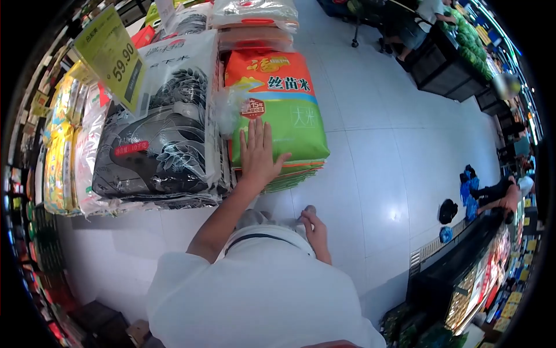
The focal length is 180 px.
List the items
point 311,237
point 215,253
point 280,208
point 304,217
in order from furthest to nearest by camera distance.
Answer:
point 280,208
point 304,217
point 311,237
point 215,253

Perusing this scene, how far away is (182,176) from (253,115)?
26.0cm

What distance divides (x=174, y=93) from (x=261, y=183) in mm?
286

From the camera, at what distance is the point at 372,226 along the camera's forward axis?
1.53 meters

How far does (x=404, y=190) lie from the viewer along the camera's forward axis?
1.57m

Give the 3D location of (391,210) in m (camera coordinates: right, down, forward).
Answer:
(1.204, 0.314, 1.566)

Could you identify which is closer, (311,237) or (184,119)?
(184,119)

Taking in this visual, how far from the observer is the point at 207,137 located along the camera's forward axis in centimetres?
29.8

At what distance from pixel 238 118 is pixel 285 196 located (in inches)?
44.55

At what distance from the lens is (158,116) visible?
26.1 centimetres

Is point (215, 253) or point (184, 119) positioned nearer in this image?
point (184, 119)

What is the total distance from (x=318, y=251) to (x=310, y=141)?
0.32 meters

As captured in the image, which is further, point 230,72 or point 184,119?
point 230,72

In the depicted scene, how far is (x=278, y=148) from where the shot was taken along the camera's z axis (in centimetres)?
46.5

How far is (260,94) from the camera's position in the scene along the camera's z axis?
454 mm

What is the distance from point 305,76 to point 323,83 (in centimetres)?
143.2

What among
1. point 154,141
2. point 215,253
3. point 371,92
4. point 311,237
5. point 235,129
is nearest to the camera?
point 154,141

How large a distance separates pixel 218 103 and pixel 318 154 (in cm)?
31.1

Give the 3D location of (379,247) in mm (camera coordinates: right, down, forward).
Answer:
(1059, 685, 1529)

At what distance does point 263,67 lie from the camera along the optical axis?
475 millimetres

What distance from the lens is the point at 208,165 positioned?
0.962 feet

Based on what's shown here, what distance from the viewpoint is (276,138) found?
461 millimetres

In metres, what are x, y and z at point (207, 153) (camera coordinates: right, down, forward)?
(-0.120, -0.047, 0.291)
